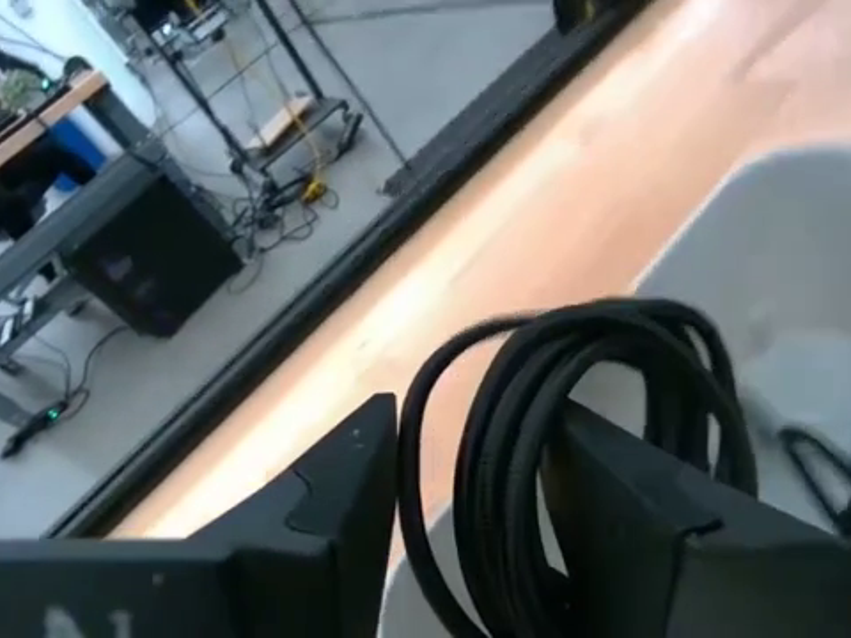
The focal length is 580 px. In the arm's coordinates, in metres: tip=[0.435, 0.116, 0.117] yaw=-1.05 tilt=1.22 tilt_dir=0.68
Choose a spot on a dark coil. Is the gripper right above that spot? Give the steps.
Dark coil: pixel (506, 470)
Where the gripper would land: below the image
Gap right in the image ≈ 0.008 m
Gap up in the image ≈ -0.017 m (as if seen from straight overhead; perspective puts the point's pixel above the landing spot)
Image right, in the arm's axes = (cos(yaw), sin(yaw)) = (cos(-1.05), sin(-1.05)) = (0.498, -0.867)
Image up, in the arm's axes = (-sin(yaw), cos(yaw)) = (0.867, 0.498)
Move = gap right · image right + gap up · image up = 0.008 · (0.498, -0.867) + (-0.017) · (0.867, 0.498) = (-0.011, -0.015) m
Goal = tip + move = (0.435, 0.116) + (-0.011, -0.015) = (0.424, 0.101) m
Distance to move = √((-0.011)² + (-0.015)²) = 0.019 m
Lined up (within 0.02 m)? 0.019 < 0.02, so yes
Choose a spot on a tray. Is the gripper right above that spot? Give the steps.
Tray: pixel (834, 231)
Where the gripper would land: below the image
Gap right in the image ≈ 0.108 m
Gap up in the image ≈ 0.086 m
Image right, in the arm's axes = (cos(yaw), sin(yaw)) = (cos(-1.05), sin(-1.05)) = (0.498, -0.867)
Image up, in the arm's axes = (-sin(yaw), cos(yaw)) = (0.867, 0.498)
Move = gap right · image right + gap up · image up = 0.108 · (0.498, -0.867) + 0.086 · (0.867, 0.498) = (0.128, -0.051) m
Goal = tip + move = (0.435, 0.116) + (0.128, -0.051) = (0.563, 0.065) m
Distance to move = √(0.128² + (-0.051)²) = 0.138 m
Lined up (within 0.02 m)? 0.138 ≥ 0.02, so no
